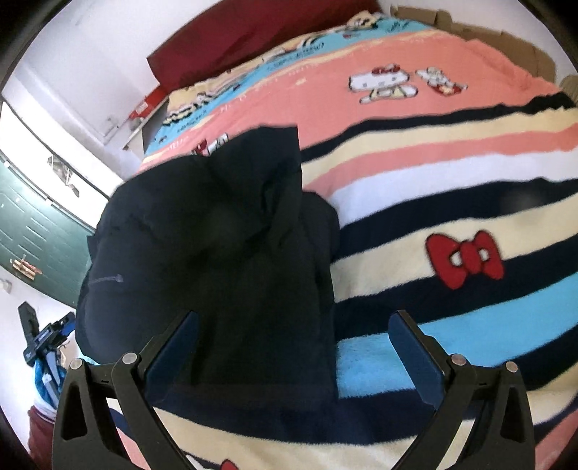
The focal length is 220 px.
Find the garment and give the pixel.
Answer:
[217,253]

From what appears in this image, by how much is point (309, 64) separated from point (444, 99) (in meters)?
0.510

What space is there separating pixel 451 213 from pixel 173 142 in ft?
3.192

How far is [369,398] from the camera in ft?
0.401

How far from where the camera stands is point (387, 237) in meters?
0.190

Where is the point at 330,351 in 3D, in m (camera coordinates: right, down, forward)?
(0.027, 0.076, 0.150)

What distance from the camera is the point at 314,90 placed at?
0.432 m

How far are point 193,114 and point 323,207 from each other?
1042 mm

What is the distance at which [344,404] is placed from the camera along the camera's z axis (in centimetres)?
12.5

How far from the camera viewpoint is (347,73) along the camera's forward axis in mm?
419

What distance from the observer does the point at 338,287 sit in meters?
0.196

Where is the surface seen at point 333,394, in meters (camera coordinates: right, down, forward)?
(0.028, 0.103, 0.130)

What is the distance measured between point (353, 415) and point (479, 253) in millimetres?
160

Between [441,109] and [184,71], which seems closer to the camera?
[441,109]

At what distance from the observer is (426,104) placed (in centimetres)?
25.8

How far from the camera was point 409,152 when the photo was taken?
0.224m

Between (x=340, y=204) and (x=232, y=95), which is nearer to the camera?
(x=340, y=204)

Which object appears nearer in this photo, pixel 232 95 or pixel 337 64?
pixel 337 64
